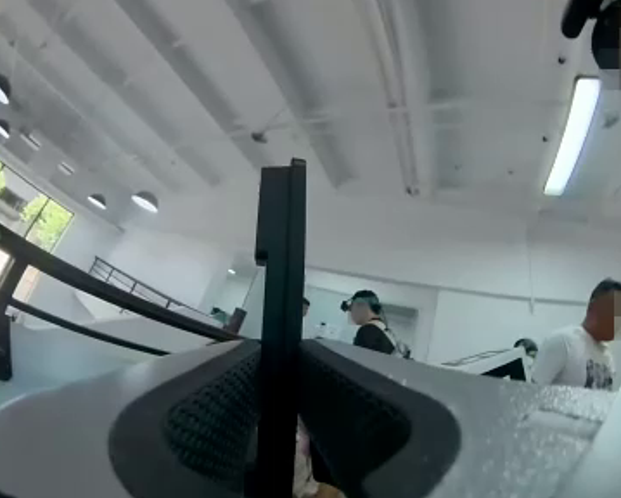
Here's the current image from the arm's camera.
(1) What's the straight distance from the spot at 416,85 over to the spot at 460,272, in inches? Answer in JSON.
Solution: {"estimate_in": 91.4}
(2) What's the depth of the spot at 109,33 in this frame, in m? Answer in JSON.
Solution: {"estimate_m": 2.343}
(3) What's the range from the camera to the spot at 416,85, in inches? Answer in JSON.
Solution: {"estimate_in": 81.4}
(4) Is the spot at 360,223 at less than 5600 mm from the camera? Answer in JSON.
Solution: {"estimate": true}
